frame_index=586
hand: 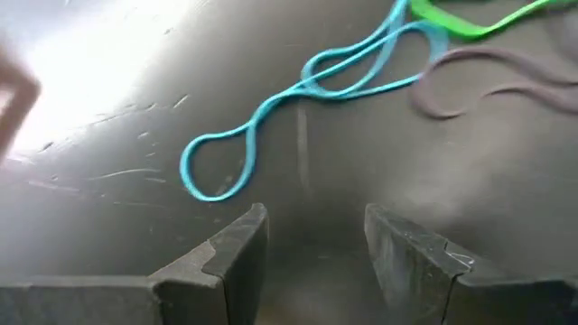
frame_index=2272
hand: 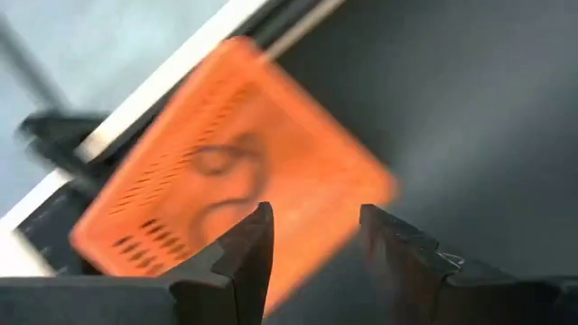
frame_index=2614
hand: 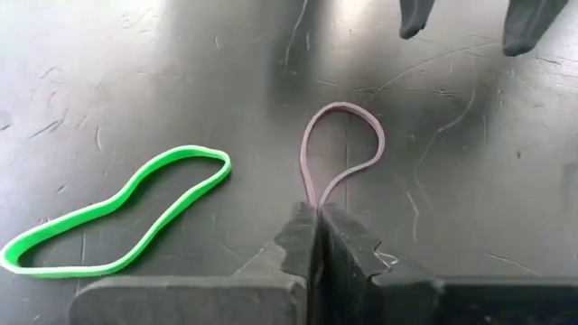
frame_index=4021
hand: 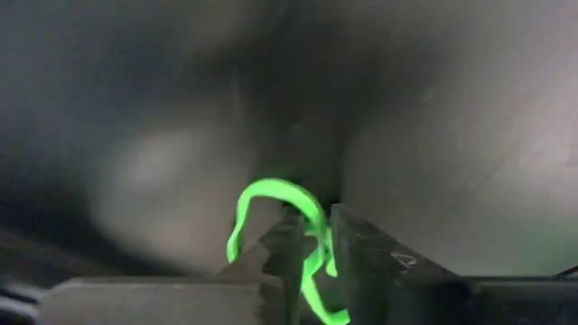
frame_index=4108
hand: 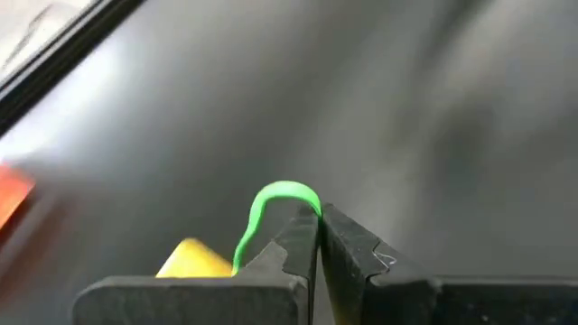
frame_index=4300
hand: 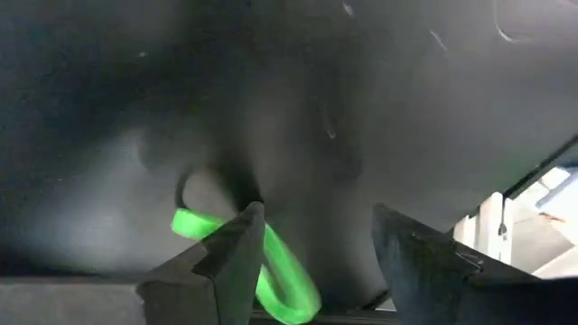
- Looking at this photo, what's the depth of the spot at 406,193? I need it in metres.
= 0.130
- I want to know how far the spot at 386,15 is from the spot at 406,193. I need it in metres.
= 0.077
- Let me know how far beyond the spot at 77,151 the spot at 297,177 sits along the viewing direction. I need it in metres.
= 0.024
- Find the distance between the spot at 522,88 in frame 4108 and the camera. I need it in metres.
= 0.326
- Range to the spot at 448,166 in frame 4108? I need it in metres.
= 0.302
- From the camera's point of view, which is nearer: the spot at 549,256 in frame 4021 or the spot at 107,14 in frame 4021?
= spot at 107,14 in frame 4021
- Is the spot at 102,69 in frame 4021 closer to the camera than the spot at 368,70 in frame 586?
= Yes
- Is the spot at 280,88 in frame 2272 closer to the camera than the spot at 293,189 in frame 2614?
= No
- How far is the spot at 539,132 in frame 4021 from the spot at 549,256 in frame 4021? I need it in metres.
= 0.090
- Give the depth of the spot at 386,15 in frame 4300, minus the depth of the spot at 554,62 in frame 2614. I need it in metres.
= -0.032
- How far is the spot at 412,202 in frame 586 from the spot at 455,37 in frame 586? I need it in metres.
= 0.082
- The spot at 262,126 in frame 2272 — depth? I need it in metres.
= 0.207
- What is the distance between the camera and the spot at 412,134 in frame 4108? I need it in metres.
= 0.313
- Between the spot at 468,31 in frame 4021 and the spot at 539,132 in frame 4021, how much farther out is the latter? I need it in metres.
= 0.021
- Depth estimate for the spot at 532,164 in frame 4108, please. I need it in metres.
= 0.301
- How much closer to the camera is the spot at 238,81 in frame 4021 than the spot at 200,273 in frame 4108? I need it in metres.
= 0.148
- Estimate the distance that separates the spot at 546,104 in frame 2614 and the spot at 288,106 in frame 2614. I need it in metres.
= 0.094
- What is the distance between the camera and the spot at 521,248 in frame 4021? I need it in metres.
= 0.144
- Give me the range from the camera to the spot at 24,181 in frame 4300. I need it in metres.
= 0.087
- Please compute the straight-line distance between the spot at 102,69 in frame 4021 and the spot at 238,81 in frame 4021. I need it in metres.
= 0.038
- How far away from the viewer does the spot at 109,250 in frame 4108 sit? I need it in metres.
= 0.290
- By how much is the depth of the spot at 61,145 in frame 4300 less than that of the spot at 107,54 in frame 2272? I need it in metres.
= 0.148
